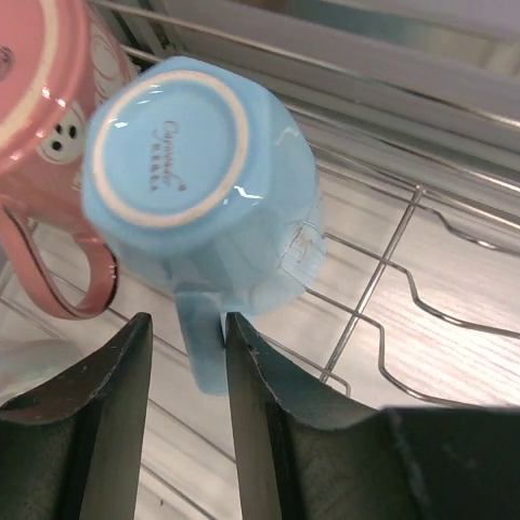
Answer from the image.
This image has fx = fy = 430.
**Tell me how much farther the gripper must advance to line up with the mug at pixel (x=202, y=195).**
approximately 1.1 centimetres

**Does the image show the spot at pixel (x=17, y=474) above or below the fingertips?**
below

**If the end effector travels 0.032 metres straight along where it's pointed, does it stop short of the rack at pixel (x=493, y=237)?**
yes

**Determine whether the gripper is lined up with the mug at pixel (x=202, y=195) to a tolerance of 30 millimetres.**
no

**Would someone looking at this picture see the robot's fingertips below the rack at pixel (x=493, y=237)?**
yes

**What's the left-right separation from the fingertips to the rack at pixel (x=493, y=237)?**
right 15.8 centimetres

